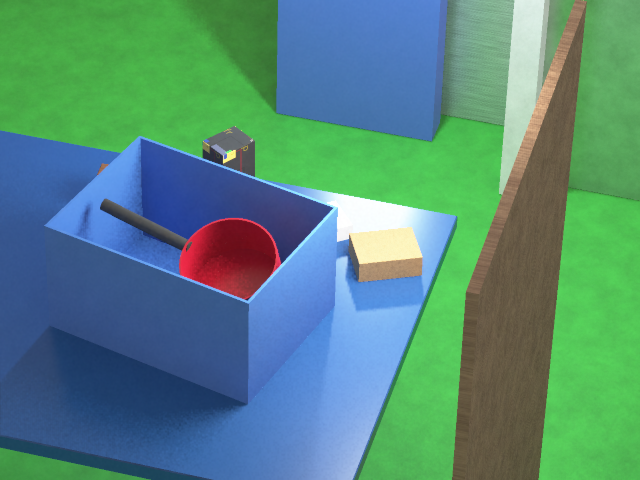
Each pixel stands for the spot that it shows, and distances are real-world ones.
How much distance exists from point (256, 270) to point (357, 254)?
222 mm

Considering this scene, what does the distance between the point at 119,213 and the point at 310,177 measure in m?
1.718

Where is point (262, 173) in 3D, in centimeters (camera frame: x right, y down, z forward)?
(-13.5, -15.7, 622.9)

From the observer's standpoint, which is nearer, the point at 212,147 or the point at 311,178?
the point at 212,147

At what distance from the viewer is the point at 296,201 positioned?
14.931 feet

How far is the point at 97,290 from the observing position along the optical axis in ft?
14.696

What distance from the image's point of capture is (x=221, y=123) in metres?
6.382

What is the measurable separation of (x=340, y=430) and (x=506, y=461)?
38.0 cm

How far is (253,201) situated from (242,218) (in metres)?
0.051

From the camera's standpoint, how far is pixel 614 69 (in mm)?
5974

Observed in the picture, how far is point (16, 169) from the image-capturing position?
4944mm

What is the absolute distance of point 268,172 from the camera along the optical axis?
6.233 metres

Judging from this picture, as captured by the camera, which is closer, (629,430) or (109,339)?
(109,339)

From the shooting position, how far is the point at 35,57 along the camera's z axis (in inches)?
259.22

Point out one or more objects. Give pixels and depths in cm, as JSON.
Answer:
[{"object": "box", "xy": [385, 254], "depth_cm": 470.1}]

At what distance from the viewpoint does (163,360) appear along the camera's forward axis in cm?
449.3

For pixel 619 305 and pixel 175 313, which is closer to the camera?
pixel 175 313

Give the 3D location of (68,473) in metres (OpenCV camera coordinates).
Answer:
(-0.515, 0.478, 5.414)
